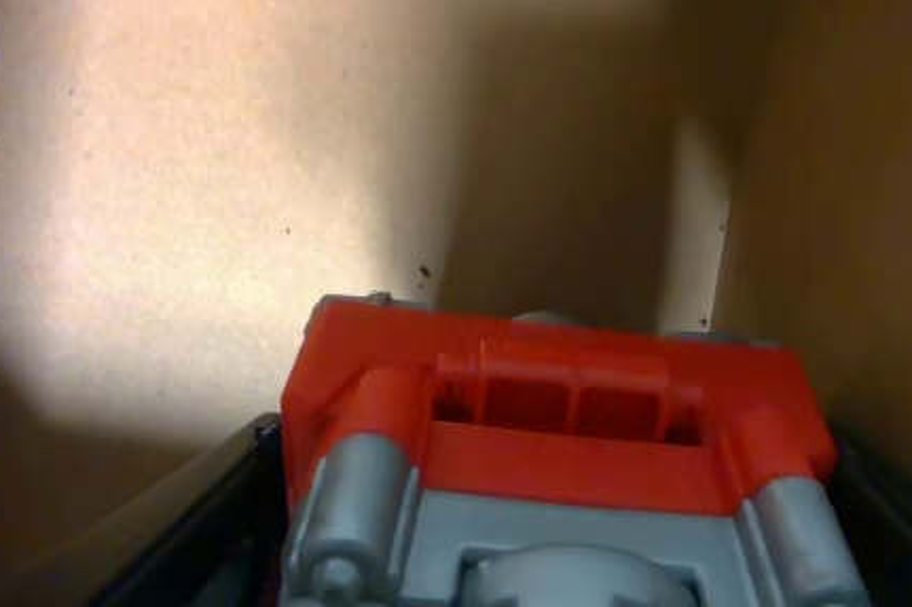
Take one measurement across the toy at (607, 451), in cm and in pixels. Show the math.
Real span ≈ 6.2 cm
Opposite edges: (284, 451), (832, 451)
Span in the image = 832 - 284 = 548 px
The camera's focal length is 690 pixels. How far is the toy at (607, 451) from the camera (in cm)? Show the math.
Distance = focal length × real span / span in the image = 690 × 6.2 / 548 = 7.8 cm
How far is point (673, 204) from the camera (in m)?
0.17
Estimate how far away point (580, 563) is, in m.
0.06
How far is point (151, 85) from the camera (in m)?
0.16
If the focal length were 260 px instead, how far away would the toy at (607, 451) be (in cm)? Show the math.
Distance = focal length × real span / span in the image = 260 × 6.2 / 548 = 2.9 cm
